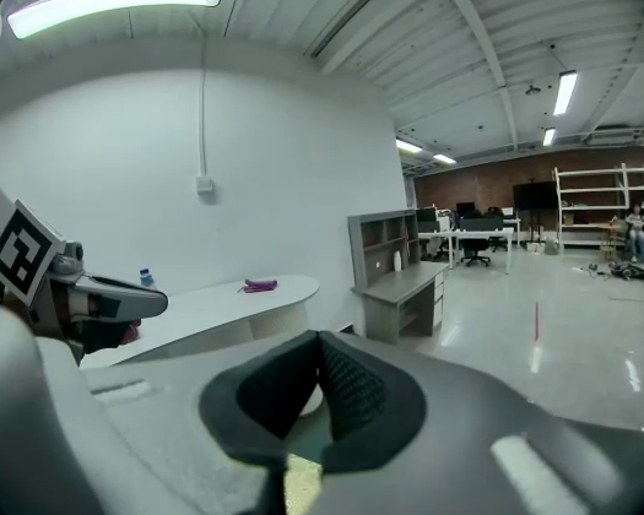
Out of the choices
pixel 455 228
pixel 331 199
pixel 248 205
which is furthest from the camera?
pixel 455 228

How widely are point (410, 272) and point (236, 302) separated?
1.553 m

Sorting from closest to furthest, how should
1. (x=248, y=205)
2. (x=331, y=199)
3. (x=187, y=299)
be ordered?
(x=187, y=299), (x=248, y=205), (x=331, y=199)

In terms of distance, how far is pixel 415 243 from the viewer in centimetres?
187.4

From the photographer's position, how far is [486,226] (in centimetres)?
269.8

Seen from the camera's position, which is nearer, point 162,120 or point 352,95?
point 162,120

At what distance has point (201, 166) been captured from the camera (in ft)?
2.865

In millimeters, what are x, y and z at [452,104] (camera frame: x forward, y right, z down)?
(1763, 1834, -2075)

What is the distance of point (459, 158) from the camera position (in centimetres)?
434.2

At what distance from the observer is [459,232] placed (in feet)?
10.222

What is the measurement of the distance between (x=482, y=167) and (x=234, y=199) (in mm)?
6177

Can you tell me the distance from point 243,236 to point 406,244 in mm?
1516

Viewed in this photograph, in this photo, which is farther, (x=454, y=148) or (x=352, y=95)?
(x=454, y=148)

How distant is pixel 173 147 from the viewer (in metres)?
0.770

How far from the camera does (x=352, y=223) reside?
1448 millimetres

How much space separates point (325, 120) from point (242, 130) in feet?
2.314

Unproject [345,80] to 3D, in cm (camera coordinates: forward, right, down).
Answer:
(135.1, 23.7, -173.0)

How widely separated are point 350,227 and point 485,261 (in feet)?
11.979

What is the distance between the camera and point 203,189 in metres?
0.877

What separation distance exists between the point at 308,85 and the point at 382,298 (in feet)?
5.908

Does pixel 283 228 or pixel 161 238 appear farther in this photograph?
pixel 283 228

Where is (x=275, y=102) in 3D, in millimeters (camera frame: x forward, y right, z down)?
(1042, -335, -1102)

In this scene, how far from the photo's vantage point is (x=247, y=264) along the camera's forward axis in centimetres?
108.8
